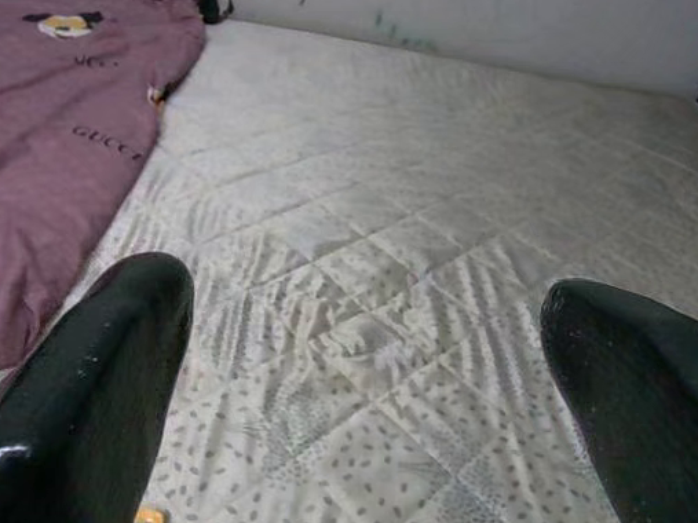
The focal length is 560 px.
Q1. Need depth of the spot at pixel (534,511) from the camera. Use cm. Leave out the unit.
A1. 46.3

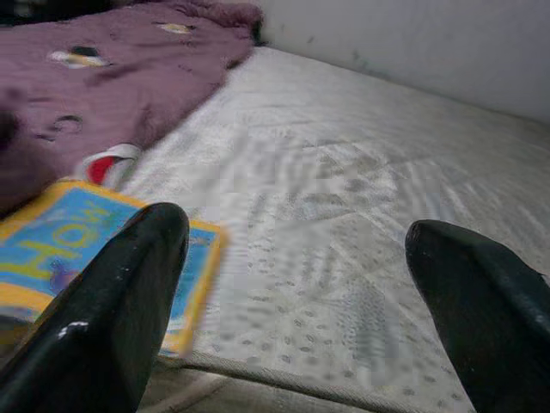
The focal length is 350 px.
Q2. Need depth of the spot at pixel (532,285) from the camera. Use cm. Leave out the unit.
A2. 6.2

